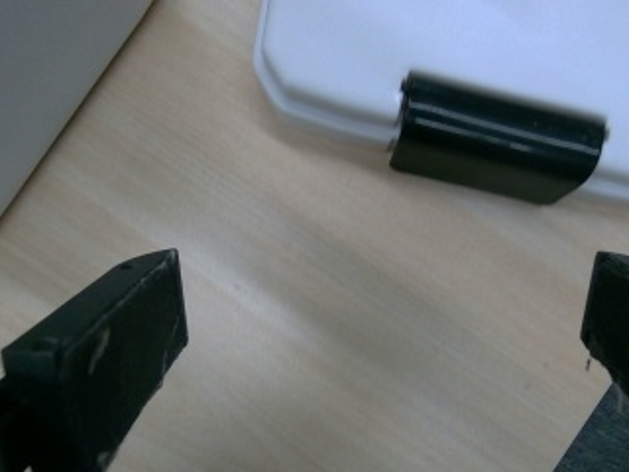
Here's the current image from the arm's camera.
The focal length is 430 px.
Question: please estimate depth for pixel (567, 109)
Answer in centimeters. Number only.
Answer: 14

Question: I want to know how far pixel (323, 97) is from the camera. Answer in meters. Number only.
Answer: 0.14

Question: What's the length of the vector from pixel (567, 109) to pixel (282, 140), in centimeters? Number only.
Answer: 10

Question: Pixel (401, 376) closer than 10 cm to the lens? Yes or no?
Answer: No

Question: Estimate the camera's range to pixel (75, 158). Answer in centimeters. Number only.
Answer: 17

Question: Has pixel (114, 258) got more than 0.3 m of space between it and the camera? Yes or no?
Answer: No

